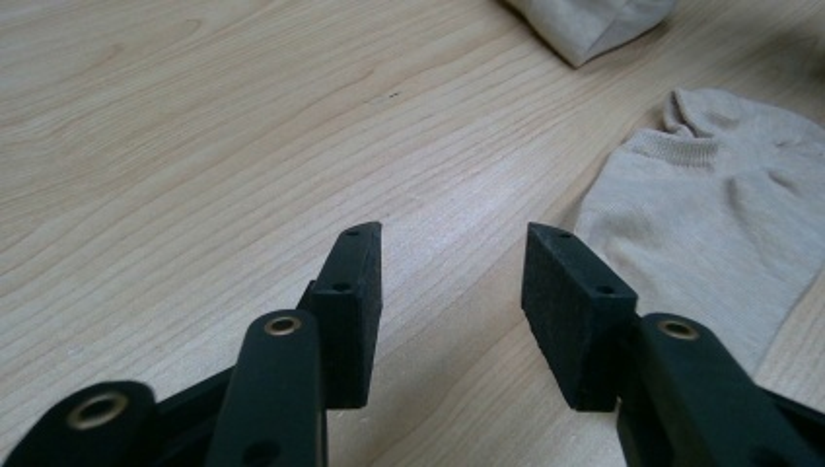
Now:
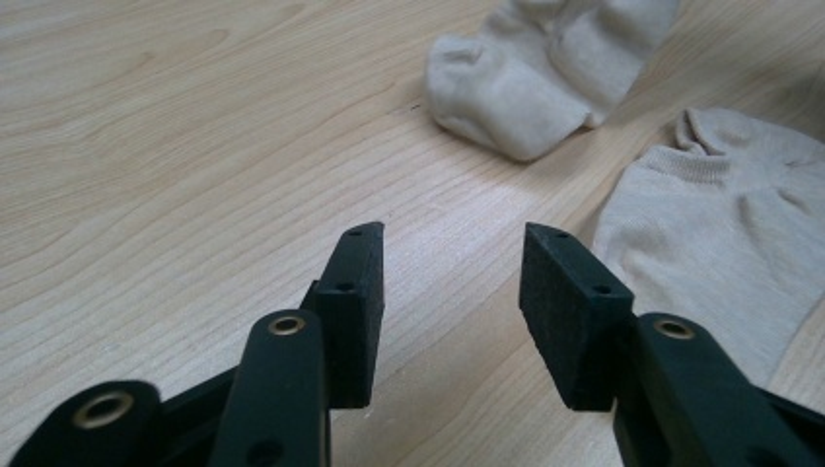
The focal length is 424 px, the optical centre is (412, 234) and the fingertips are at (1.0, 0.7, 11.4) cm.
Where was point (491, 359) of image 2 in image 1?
[469, 353]
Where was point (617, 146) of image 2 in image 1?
[603, 131]
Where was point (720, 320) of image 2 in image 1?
[707, 307]
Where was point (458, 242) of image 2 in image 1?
[436, 233]
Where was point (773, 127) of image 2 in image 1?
[763, 107]
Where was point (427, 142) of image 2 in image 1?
[406, 131]
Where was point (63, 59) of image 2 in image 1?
[28, 53]
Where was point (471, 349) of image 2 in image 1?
[449, 343]
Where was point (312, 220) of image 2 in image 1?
[286, 214]
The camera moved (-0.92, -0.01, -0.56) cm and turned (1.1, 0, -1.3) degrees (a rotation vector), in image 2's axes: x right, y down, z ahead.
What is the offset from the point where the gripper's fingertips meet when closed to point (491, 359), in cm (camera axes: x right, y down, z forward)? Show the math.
In image 1: (469, 353)
Lens distortion: small
Without the rotation = (469, 353) rotated by (-1.1, 0, 1.3) degrees = (466, 363)
Parallax in x = 466 - 491 = -25 px
Pixels from centre = 466 - 412 = 54 px
Depth = (focal length * move right - pixels from centre * move ahead) / parallax = (424 * (-0.92) - 54 * (-0.56)) / (-25) = (-390.08 - (-30.24)) / (-25) = -359.84 / (-25) = 14.4 cm
Right of the camera = (x - centre x) * depth / focal length = (491 - 412) * 14.4 / 424 = 2.7 cm
Down from the camera = (y - centre y) * depth / focal length = (359 - 234) * 14.4 / 424 = 4.2 cm
Offset = (right, down, depth) - fingertips = (2.7, 4.2, 14.4) - (1.0, 0.7, 11.4) = (1.7, 3.5, 3.0) cm
Would closing now pinch that exact spot? no
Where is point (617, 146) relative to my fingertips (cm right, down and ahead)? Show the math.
In image 1: (603, 131)
Lens distortion: small
Without the rotation = (603, 131) rotated by (-1.1, 0, 1.3) degrees = (604, 144)
Parallax in x = 604 - 617 = -13 px
Pixels from centre = 604 - 412 = 192 px
Depth = (focal length * move right - pixels from centre * move ahead) / parallax = (424 * (-0.92) - 192 * (-0.56)) / (-13) = (-390.08 - (-107.52)) / (-13) = -282.56 / (-13) = 21.7 cm
Right of the camera = (x - centre x) * depth / focal length = (617 - 412) * 21.7 / 424 = 10.5 cm
Down from the camera = (y - centre y) * depth / focal length = (146 - 234) * 21.7 / 424 = -4.5 cm
Offset = (right, down, depth) - fingertips = (10.5, -4.5, 21.7) - (1.0, 0.7, 11.4) = (9.5, -5.2, 10.3) cm
Would closing now pinch that exact spot? no
